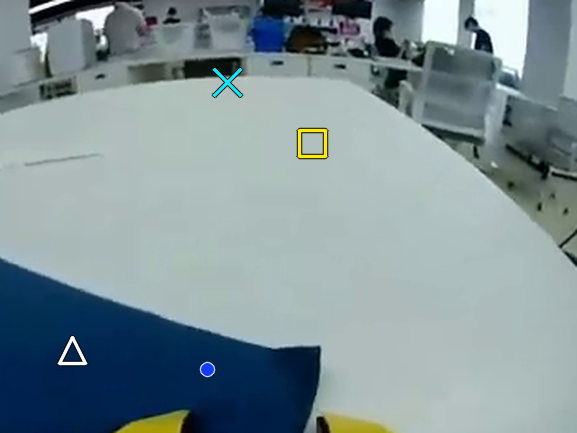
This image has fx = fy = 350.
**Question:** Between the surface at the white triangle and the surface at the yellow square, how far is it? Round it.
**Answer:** approx. 32 cm

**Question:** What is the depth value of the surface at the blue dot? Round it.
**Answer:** approx. 12 cm

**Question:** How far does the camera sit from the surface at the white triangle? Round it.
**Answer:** approx. 13 cm

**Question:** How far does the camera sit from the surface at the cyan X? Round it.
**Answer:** approx. 80 cm

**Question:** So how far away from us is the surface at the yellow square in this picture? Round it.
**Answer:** approx. 38 cm

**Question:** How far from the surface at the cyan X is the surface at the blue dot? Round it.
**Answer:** approx. 79 cm

